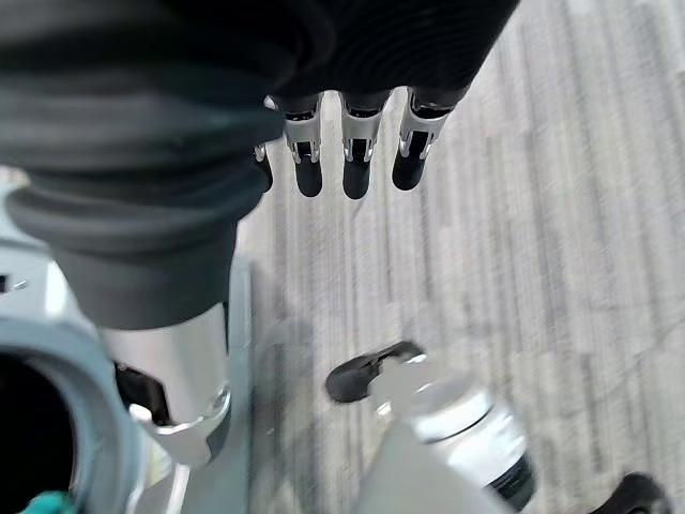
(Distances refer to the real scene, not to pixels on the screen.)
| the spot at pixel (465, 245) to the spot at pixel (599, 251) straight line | 0.208 m |
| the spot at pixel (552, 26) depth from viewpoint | 0.596 m |
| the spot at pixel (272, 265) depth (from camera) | 0.656 m |
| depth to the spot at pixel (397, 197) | 0.618 m |
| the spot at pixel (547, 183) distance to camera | 0.575 m |
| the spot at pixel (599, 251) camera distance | 0.550 m |
